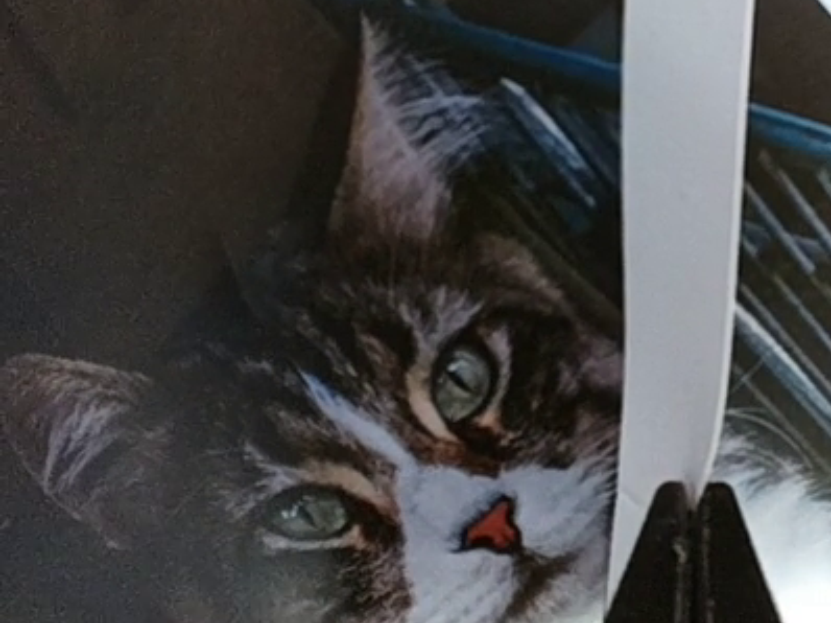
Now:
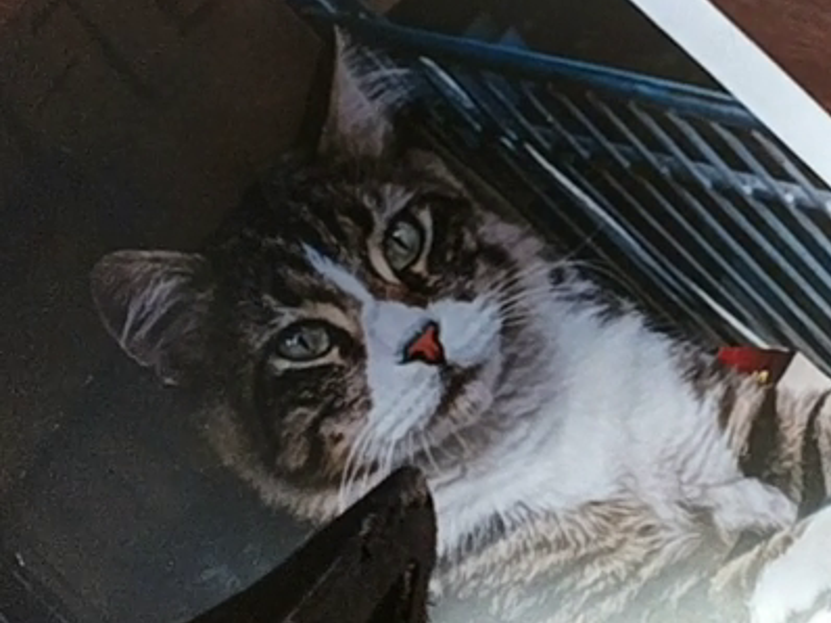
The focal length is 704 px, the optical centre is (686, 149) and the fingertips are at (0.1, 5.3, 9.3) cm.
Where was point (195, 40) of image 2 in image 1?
[143, 22]
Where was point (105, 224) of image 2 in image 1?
[10, 308]
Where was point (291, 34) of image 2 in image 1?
[290, 24]
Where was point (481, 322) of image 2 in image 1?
[579, 498]
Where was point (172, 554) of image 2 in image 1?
out of view
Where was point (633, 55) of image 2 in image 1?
[829, 99]
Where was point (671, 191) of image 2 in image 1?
out of view
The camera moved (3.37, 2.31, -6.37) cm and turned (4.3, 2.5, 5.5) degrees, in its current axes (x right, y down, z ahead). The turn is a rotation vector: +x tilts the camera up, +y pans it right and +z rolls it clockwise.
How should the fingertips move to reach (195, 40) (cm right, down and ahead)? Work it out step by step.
Match in image 1: (143, 22)
Lens distortion: too large to triangulate
Depth by eye ~ 14.8 cm
Right of the camera ~ -12.5 cm
Down from the camera ~ -2.8 cm
From the fingertips = (right, down, depth) - fingertips = (-12.5, -2.8, 14.8) - (0.1, 5.3, 9.3) = (-12.6, -8.1, 5.5) cm
If I closed now, would that point be between the fingertips? no
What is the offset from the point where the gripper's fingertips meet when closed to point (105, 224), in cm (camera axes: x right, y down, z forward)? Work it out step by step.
Match in image 1: (10, 308)
Lens distortion: too large to triangulate
Depth by eye ~ 13.1 cm
Right of the camera ~ -14.2 cm
Down from the camera ~ 1.8 cm
From the fingertips = (right, down, depth) - fingertips = (-14.2, 1.8, 13.1) - (0.1, 5.3, 9.3) = (-14.3, -3.5, 3.8) cm
If I closed now, would that point be between the fingertips? no
